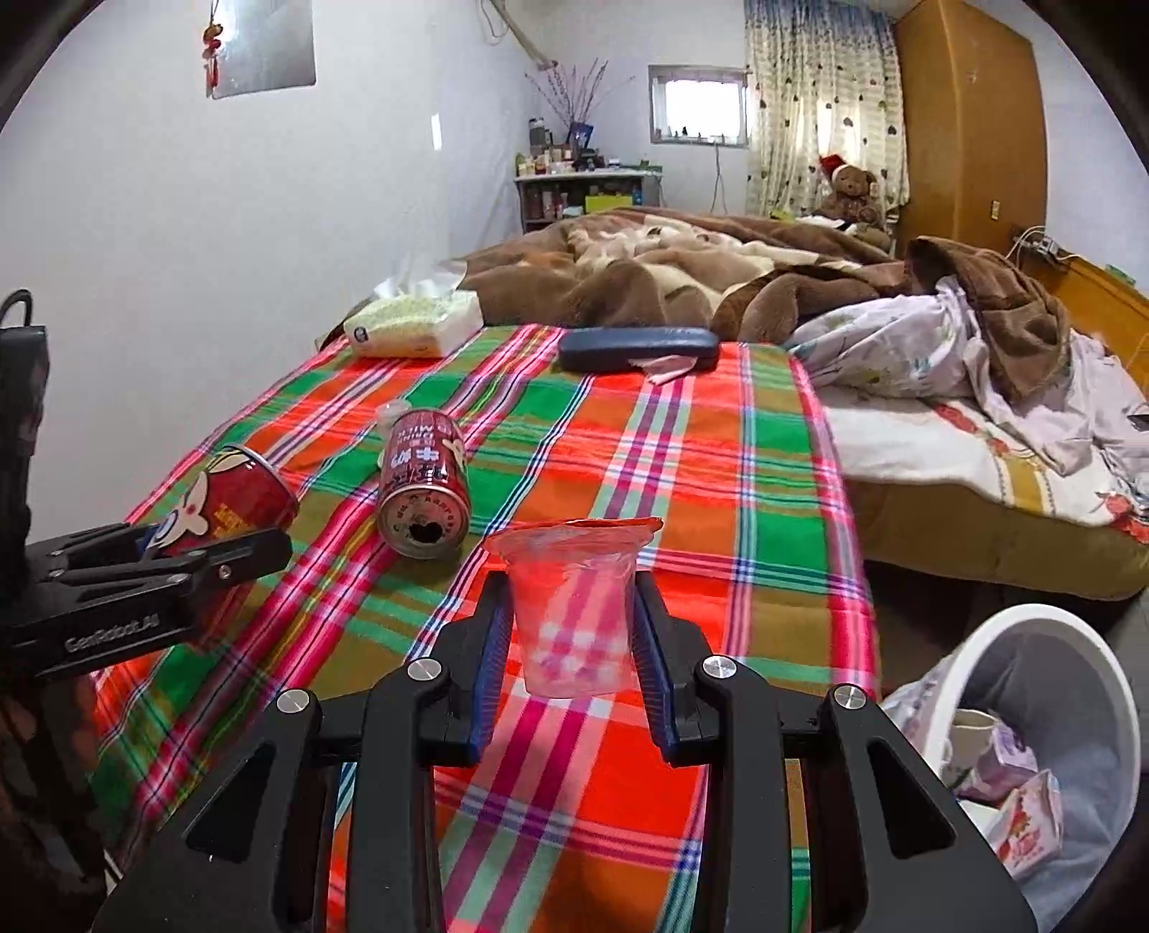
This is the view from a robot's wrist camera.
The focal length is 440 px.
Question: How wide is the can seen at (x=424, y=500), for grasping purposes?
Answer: 4.4 centimetres wide.

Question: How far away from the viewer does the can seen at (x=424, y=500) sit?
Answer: The can seen at (x=424, y=500) sits about 20.8 centimetres away.

